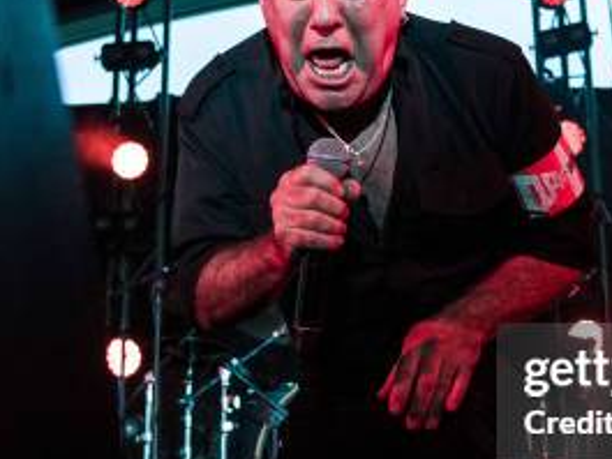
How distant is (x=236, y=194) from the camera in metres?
2.58

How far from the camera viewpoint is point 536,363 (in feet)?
7.48

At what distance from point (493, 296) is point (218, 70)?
0.90 metres

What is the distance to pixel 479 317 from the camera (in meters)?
2.09

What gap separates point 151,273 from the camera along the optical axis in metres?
8.83

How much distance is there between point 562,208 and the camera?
2327mm

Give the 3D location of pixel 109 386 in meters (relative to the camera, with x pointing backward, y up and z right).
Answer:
(-0.99, -0.14, -0.17)

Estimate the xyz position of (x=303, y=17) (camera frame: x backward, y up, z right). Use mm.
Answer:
(-2428, 457, -4)

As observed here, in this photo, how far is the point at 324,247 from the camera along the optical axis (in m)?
1.83

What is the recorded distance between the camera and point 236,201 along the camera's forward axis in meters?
2.57

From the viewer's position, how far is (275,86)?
8.29 feet

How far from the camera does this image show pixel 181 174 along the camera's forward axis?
2600mm

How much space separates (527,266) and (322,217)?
624mm

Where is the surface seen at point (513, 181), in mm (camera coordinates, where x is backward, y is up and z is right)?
(-2397, 104, 446)

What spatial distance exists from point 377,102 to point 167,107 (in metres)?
6.61

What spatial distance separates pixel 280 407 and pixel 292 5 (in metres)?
5.87

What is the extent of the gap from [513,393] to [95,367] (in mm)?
1487
